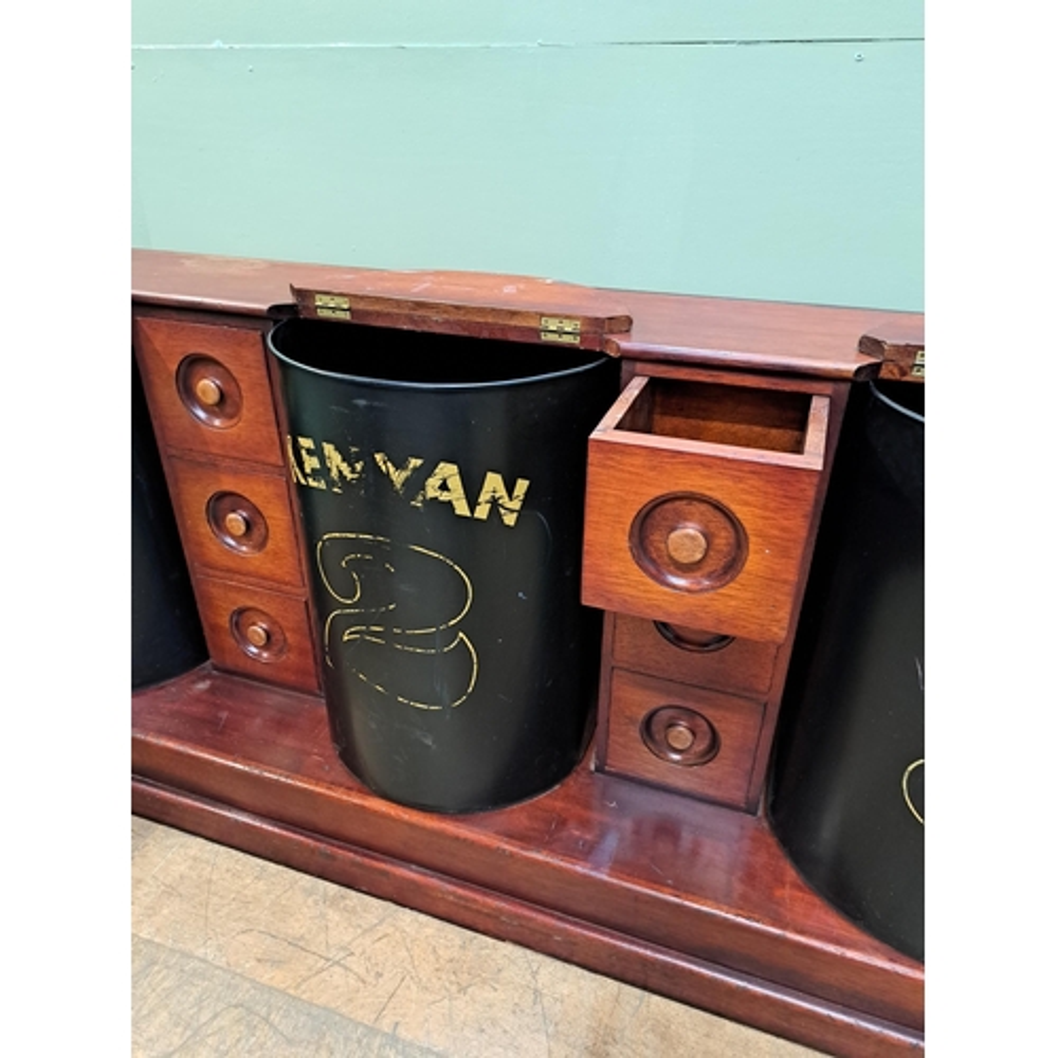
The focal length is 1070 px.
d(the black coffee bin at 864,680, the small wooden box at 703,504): 23.4 cm.
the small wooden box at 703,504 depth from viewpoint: 81.9 cm.
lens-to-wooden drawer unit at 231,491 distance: 113.7 cm.
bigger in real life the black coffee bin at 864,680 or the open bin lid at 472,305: The black coffee bin.
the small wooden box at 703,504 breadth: 17.6 cm.
